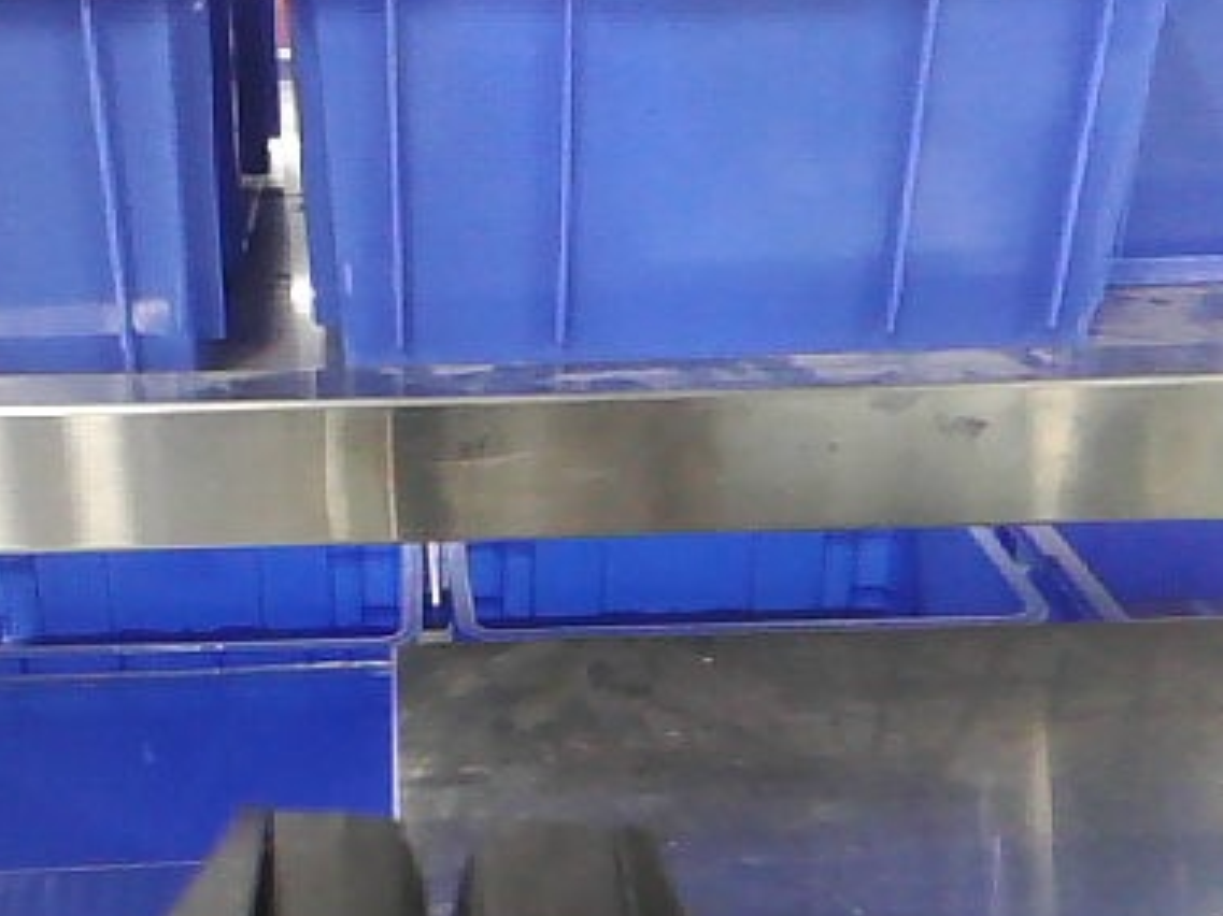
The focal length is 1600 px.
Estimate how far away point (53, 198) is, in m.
0.608
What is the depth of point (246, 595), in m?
1.427
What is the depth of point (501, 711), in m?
0.595
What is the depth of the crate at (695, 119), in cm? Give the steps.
Actual size ≈ 31.9 cm
Endpoints: (301, 119), (1137, 119)
Apparent size = 1137 − 301 = 836 px
Depth = focal length × actual size / apparent size = 1600 × 31.9 / 836 = 61.1 cm
